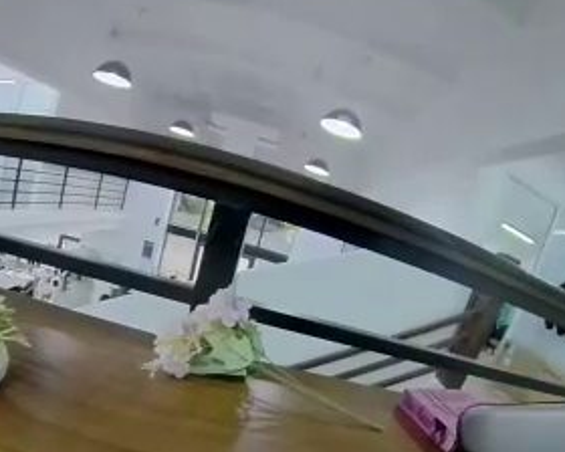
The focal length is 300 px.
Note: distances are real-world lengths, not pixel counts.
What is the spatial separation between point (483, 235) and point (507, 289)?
297.9 centimetres

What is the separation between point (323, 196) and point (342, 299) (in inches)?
63.27

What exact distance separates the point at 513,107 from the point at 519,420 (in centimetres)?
309.8

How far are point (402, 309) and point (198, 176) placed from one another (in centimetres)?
189.8

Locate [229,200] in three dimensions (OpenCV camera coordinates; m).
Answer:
(-0.083, -0.040, 0.494)

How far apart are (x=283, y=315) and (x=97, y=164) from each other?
0.40 meters

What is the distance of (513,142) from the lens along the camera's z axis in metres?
2.12

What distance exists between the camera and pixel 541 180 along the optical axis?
283.4cm

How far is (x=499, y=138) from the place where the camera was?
7.612 ft

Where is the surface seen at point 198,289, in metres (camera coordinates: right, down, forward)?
(-0.141, 0.101, 0.501)

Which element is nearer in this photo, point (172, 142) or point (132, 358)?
point (132, 358)

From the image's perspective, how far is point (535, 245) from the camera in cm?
297.6

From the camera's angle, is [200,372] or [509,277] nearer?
[200,372]

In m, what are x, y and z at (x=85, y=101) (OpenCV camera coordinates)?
(-3.368, -2.297, 5.078)

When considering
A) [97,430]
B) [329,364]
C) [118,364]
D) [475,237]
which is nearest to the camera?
[97,430]

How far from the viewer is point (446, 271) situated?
0.49 metres

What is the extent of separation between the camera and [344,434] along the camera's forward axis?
28.3 centimetres

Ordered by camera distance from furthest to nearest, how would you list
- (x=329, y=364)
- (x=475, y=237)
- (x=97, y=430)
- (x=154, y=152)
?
(x=475, y=237) > (x=329, y=364) > (x=154, y=152) > (x=97, y=430)

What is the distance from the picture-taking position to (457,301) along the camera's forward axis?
200.5 cm

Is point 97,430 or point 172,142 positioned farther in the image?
point 172,142

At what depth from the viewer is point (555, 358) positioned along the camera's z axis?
90.04 inches

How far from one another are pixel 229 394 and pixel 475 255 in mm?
472

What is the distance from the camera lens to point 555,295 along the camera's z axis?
1.593 feet
